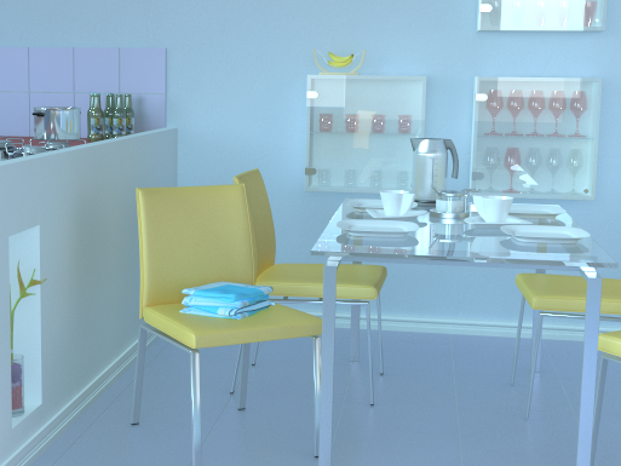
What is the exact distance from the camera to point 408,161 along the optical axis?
414cm

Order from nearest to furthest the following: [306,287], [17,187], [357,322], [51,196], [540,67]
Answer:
1. [17,187]
2. [51,196]
3. [306,287]
4. [357,322]
5. [540,67]

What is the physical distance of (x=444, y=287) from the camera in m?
4.36

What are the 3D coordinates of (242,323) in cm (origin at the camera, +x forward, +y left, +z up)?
(280, 18, -24)

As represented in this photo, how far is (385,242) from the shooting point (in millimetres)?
2841

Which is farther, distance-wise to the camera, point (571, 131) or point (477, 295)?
point (477, 295)

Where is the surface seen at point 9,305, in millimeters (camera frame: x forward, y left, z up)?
(2608, 746, -180)

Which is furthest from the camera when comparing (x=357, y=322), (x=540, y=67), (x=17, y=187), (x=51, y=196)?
(x=540, y=67)

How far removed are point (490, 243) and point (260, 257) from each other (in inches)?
36.1

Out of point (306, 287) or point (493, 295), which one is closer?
point (306, 287)

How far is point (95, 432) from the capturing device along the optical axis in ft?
9.97

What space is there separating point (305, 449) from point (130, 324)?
1.03m

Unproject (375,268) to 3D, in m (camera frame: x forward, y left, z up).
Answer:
(3.64, -0.22, -0.12)

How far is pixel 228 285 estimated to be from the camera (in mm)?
2992

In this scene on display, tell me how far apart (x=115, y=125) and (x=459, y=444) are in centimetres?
189

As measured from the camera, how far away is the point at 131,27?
14.2 feet

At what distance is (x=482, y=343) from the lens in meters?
4.23

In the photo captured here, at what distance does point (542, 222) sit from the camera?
3.32 m

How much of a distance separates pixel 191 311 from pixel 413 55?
5.81 feet

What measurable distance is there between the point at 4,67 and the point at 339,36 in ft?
4.60

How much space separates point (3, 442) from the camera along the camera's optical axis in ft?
8.54

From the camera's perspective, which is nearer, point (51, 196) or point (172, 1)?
point (51, 196)

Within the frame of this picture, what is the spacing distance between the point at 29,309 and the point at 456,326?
6.68ft
